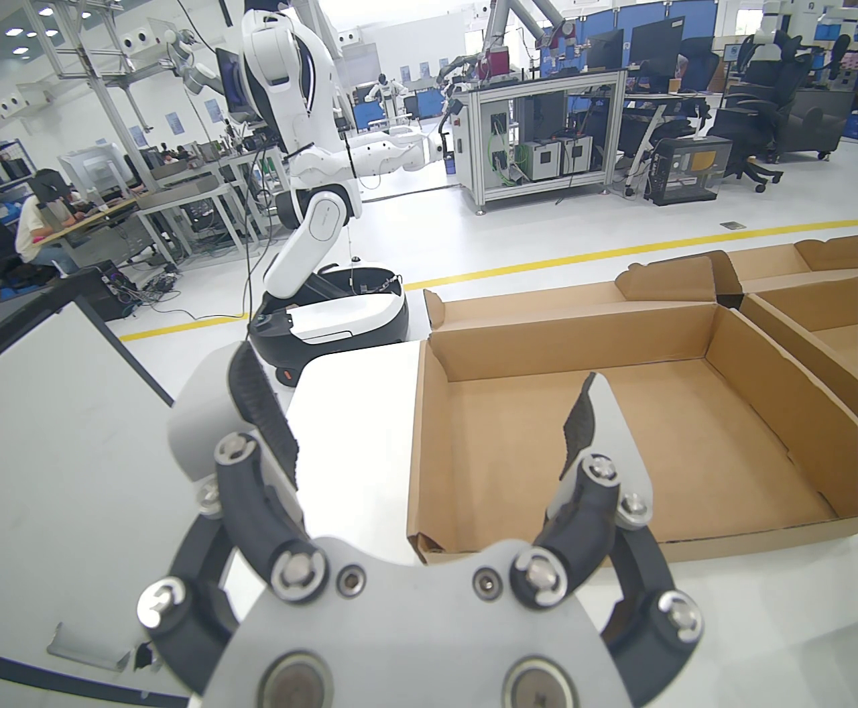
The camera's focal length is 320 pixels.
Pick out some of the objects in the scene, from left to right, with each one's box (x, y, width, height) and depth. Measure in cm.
black computer monitor: [215, 48, 40, 67]; 88.9 cm
blue partition panel: [353, 101, 32, 29]; 410.5 cm
open brown cardboard box: [408, 258, 450, 303]; 26.0 cm
blue partition panel: [416, 88, 28, 31]; 407.6 cm
metal frame workbench: [455, 69, 171, 146]; 237.7 cm
black computer monitor: [586, 28, 38, 42]; 266.8 cm
white desk: [625, 92, 88, 104]; 235.9 cm
black computer monitor: [629, 17, 56, 61]; 218.6 cm
black 3D printer: [644, 136, 88, 70]; 238.6 cm
black office chair: [680, 37, 40, 54]; 231.4 cm

